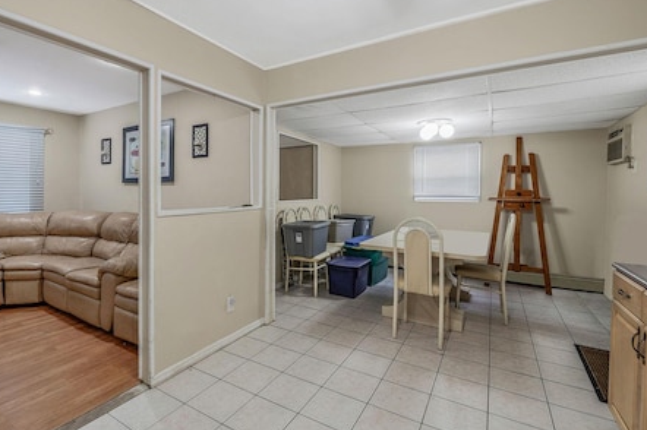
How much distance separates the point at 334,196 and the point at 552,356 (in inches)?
145

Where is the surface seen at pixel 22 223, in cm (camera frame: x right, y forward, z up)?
(-378, 361, -10)

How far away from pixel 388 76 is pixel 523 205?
11.3ft

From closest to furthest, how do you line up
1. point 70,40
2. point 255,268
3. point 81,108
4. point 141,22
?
point 70,40, point 141,22, point 255,268, point 81,108

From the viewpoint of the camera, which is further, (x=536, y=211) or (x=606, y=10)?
(x=536, y=211)

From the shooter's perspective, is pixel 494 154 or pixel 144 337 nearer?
pixel 144 337

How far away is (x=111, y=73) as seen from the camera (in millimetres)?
2826

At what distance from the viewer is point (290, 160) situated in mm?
5156

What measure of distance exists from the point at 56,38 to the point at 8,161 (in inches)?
138

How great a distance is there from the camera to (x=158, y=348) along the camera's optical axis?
210cm

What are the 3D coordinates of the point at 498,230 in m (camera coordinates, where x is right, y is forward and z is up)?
(2.40, 5.04, -0.16)

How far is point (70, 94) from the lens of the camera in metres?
3.33

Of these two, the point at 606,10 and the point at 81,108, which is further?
the point at 81,108

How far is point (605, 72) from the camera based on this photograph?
2.59m

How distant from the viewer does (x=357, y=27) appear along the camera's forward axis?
2186 mm

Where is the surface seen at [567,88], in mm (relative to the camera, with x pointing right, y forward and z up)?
(2011, 2952, 1099)

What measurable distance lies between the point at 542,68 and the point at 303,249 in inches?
111

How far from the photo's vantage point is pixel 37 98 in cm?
343

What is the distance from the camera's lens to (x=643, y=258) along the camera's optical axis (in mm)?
3385

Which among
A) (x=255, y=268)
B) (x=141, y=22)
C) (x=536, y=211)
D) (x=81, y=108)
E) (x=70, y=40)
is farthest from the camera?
(x=536, y=211)

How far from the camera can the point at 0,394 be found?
6.14 feet

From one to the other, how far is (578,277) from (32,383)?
5.89m

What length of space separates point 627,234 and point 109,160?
608 cm
